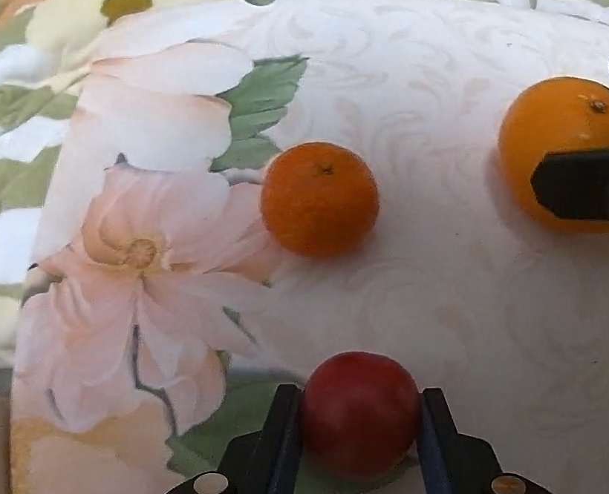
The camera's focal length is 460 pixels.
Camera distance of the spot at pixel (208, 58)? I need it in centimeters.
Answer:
19.7 centimeters
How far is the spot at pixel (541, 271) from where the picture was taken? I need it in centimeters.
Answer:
14.6 centimeters
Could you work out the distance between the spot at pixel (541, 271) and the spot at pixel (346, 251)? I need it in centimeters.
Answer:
7.1 centimeters
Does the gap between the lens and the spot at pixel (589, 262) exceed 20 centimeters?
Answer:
No
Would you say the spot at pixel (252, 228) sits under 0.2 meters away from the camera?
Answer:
Yes
